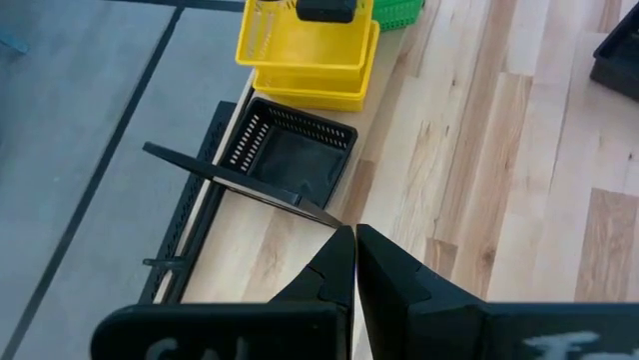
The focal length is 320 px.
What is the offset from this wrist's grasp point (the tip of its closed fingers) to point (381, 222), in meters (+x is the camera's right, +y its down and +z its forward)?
(0.073, 0.035, 0.342)

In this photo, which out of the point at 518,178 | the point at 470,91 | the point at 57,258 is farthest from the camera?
the point at 57,258

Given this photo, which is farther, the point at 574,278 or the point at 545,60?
the point at 545,60

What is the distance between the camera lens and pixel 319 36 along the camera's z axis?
0.443 meters

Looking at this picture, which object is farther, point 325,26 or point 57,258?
point 57,258

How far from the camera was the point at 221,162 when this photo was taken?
439 millimetres

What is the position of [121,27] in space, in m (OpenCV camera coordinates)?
(-1.312, -1.014, 2.084)

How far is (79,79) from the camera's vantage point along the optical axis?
2033mm

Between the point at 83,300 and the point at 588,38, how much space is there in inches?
80.26

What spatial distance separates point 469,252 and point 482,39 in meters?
0.326

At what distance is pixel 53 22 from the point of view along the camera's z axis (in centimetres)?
228.5

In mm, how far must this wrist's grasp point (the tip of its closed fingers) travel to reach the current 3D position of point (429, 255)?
348

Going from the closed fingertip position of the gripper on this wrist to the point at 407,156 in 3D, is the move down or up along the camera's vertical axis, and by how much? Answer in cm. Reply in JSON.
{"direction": "up", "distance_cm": 5.8}

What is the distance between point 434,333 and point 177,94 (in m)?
1.987

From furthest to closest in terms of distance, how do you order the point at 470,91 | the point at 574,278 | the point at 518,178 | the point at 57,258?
the point at 57,258 > the point at 470,91 > the point at 518,178 > the point at 574,278

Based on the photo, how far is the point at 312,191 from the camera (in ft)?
1.470

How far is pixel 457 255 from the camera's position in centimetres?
41.5

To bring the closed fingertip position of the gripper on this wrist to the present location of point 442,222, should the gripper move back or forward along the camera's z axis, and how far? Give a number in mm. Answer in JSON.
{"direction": "forward", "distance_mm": 322}

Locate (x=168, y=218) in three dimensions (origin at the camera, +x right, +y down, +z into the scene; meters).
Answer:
(-0.746, 0.170, 1.557)

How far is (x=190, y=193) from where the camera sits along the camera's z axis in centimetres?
87.3

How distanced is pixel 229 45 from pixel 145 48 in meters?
0.596

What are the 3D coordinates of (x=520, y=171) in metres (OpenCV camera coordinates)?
(0.262, -0.016, 0.425)

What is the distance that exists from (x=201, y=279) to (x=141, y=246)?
50.12 inches

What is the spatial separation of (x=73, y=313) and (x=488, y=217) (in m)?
1.900

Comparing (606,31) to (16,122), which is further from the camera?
(16,122)

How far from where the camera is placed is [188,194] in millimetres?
874

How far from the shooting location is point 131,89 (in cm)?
189.0
